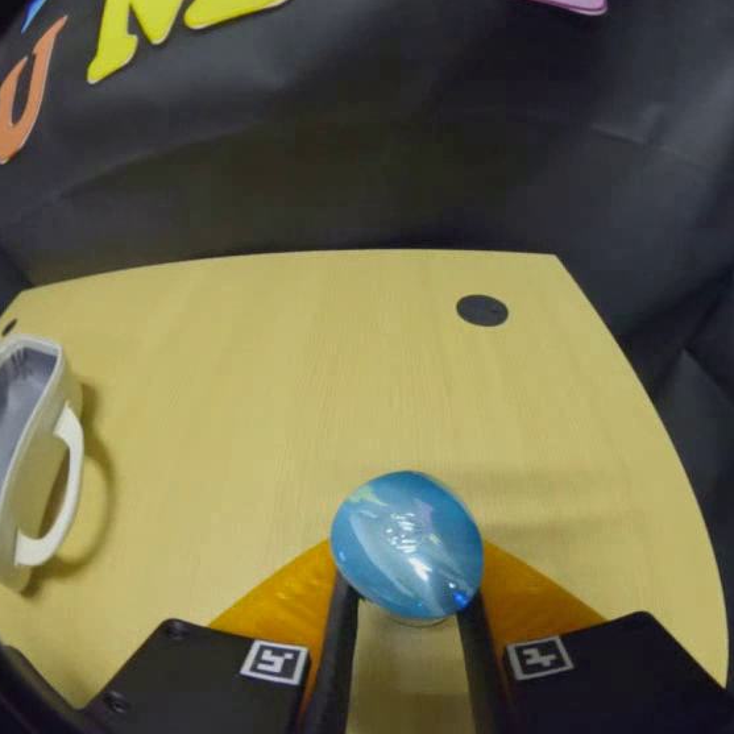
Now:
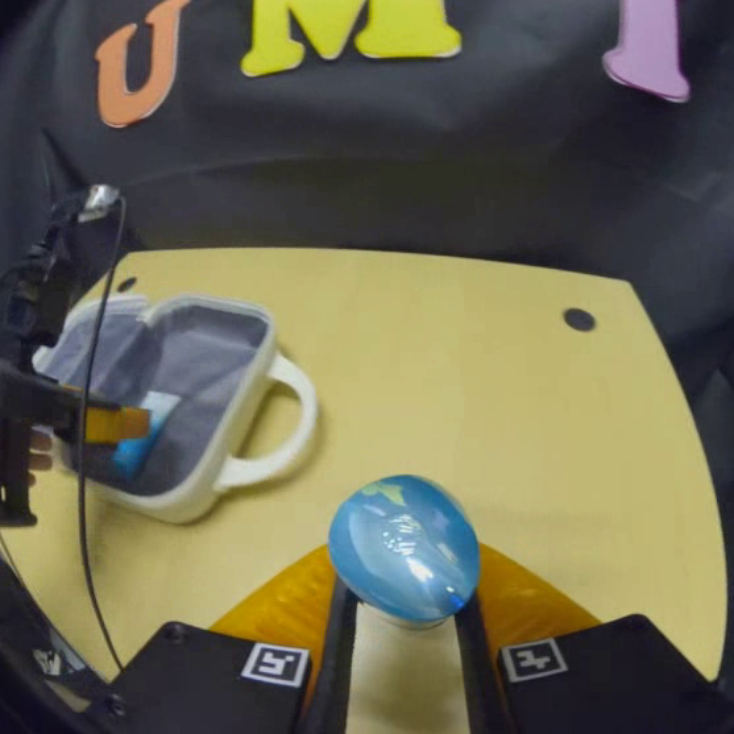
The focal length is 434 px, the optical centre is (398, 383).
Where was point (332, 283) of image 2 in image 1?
[177, 298]
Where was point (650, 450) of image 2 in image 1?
[600, 487]
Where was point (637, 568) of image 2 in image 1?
hidden
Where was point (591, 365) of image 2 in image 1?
[500, 365]
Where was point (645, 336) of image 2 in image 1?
[582, 320]
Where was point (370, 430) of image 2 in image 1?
[179, 489]
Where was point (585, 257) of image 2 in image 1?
[497, 230]
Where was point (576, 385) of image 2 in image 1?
[478, 399]
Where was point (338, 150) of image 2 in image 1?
[180, 143]
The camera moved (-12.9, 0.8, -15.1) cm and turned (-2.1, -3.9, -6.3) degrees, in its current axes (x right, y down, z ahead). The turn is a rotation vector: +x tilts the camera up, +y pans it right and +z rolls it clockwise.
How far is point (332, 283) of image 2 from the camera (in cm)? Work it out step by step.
Match in image 1: (177, 298)
Lens distortion: too large to triangulate
Depth ≈ 65.8 cm
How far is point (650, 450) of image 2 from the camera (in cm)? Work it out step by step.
Match in image 1: (600, 487)
Lens distortion: too large to triangulate
Depth ≈ 43.5 cm
